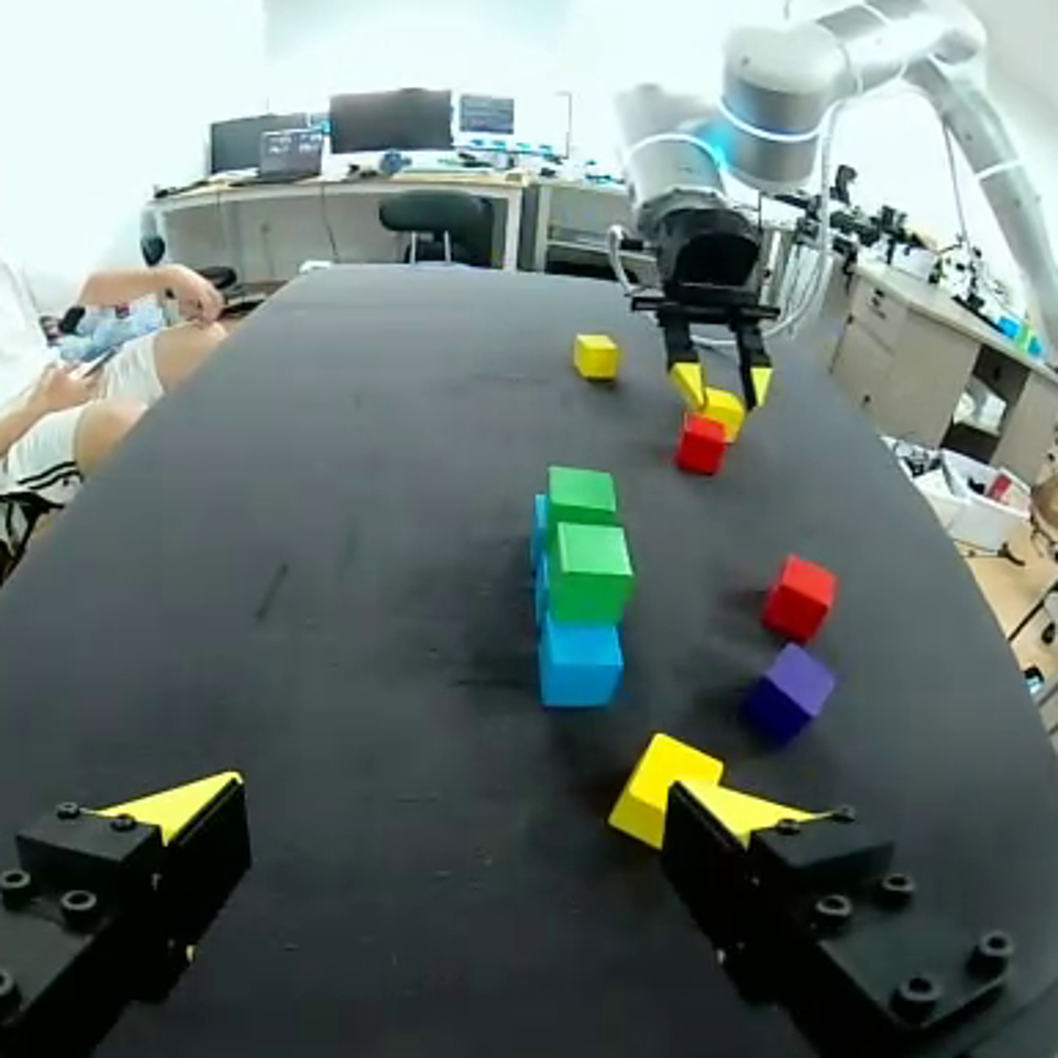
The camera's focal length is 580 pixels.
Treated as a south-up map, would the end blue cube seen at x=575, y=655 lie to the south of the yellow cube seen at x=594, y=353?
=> No.
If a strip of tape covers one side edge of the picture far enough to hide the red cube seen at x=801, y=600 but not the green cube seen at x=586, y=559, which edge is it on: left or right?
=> Right.
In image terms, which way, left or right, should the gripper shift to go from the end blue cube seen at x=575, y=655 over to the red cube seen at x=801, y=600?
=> Right.
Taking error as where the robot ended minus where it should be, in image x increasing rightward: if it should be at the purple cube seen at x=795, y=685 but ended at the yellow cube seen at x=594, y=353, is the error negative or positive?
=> Negative.
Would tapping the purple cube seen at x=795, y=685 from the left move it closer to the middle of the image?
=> No.
